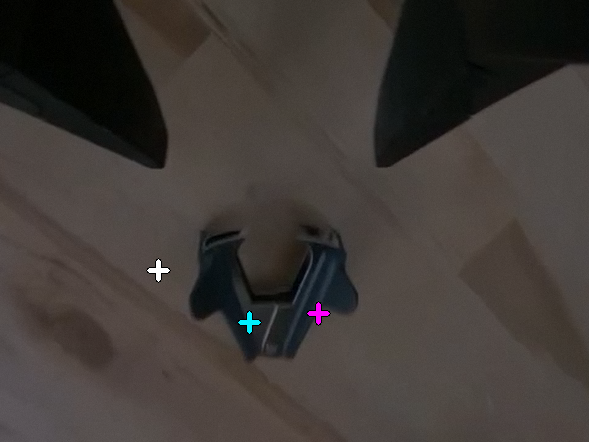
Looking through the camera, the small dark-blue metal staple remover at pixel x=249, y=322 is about 143 millimeters away.
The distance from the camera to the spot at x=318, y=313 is 159 millimeters.
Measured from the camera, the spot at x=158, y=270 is 146 millimeters away.
